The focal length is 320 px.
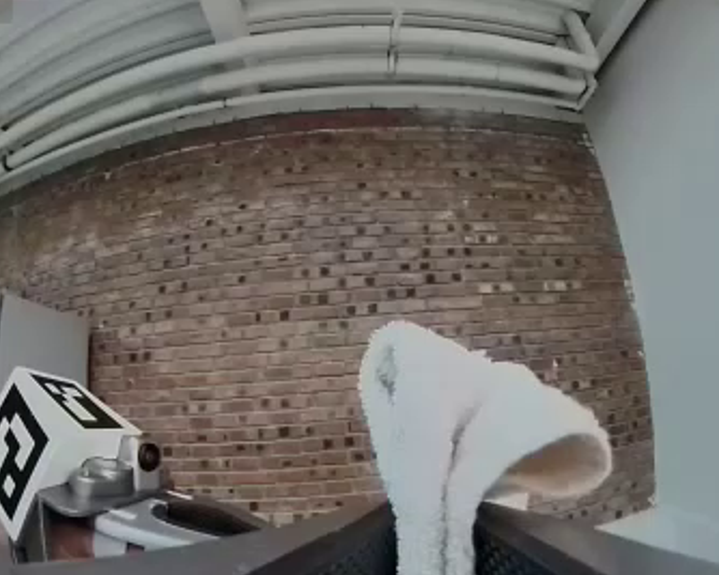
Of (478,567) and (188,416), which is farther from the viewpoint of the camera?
(188,416)

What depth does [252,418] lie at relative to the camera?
50.19 inches

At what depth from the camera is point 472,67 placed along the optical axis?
1.395 m

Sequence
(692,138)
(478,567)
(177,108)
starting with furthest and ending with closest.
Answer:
(177,108) → (692,138) → (478,567)

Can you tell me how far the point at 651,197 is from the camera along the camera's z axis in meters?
1.170

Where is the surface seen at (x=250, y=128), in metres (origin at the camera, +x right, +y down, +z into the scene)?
(-0.586, -0.838, 1.706)

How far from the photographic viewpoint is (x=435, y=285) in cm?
138.2

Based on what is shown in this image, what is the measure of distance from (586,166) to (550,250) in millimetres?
646

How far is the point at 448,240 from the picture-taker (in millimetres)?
1441

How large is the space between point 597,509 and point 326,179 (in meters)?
2.010

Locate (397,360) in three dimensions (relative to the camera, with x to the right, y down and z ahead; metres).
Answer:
(0.012, 0.024, 0.103)

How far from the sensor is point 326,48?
143.5cm

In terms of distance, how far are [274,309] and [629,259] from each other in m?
1.749

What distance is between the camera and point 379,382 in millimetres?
106

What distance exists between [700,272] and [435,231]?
116.8cm

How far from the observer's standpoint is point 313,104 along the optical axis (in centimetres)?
169.9

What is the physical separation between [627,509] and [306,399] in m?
1.599

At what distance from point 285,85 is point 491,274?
136.3cm

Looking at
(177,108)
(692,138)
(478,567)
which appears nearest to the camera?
(478,567)

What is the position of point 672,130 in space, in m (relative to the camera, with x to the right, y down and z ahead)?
(1.310, -0.780, 0.998)

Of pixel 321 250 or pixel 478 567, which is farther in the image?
pixel 321 250

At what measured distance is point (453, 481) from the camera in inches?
3.16

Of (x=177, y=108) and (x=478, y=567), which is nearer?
(x=478, y=567)
